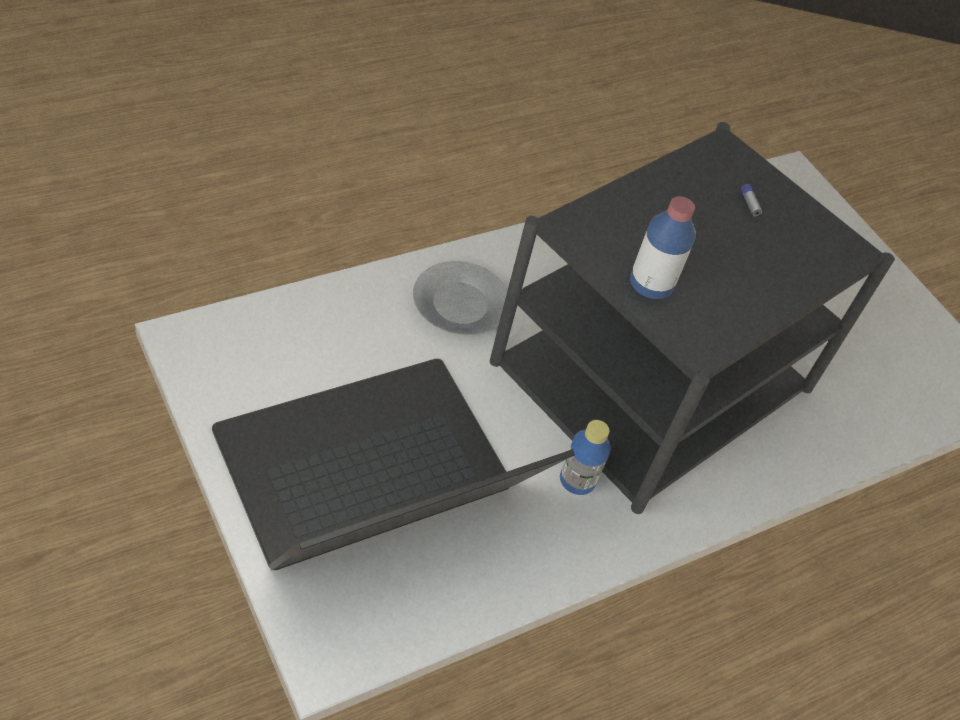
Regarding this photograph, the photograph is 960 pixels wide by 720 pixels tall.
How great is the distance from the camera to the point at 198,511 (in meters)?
2.516

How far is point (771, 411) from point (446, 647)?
0.643 meters

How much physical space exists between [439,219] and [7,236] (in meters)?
1.139

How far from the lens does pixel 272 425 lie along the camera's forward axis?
1576 mm

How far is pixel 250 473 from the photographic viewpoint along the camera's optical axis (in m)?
1.523

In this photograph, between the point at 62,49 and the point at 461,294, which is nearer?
the point at 461,294

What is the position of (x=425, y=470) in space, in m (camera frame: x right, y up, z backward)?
(-0.075, -0.152, -1.567)

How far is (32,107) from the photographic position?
10.616 ft

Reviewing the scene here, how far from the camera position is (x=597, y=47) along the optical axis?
3839mm

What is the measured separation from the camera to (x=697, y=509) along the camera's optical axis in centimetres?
161.2

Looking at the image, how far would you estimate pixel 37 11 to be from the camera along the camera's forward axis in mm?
3504

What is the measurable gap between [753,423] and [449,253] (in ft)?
1.810

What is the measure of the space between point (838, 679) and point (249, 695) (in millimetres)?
1269

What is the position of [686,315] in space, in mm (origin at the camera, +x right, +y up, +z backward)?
(259, 56, -1429)

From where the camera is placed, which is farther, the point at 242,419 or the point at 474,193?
the point at 474,193

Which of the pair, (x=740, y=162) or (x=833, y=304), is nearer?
(x=740, y=162)

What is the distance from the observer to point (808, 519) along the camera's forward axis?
2.757 meters
